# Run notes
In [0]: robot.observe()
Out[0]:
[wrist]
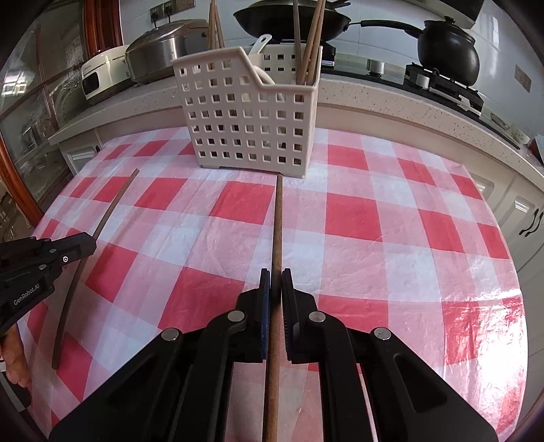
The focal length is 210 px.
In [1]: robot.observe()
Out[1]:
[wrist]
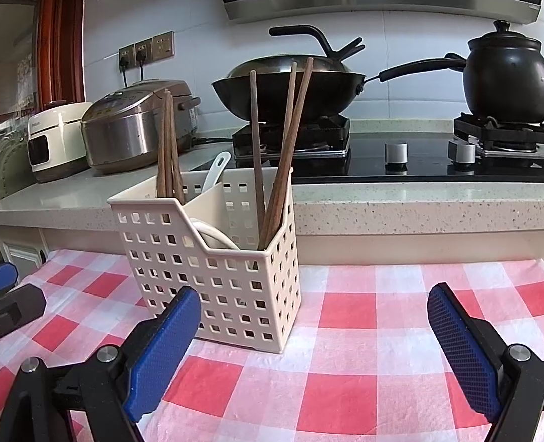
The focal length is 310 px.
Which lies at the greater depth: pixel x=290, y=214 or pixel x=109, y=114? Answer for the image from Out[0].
pixel x=109, y=114
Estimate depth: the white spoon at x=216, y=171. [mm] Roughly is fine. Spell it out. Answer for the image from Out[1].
two hundred eighty-eight millimetres
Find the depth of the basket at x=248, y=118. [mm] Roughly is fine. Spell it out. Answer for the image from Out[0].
one hundred ninety-four millimetres
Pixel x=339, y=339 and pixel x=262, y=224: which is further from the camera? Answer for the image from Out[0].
pixel x=262, y=224
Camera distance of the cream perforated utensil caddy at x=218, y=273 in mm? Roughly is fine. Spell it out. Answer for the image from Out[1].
two hundred thirty-seven millimetres
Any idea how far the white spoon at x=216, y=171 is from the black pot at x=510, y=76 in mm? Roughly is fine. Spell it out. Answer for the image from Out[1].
five hundred forty-five millimetres
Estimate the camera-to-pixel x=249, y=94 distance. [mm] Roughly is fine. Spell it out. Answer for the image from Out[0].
one hundred seventy-one millimetres
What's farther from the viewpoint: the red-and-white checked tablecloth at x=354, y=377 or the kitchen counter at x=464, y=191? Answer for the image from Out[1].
the kitchen counter
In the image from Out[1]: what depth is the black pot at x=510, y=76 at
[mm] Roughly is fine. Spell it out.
three hundred ninety-nine millimetres
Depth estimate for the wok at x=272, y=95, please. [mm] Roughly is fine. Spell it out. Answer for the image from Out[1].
four hundred ninety-one millimetres
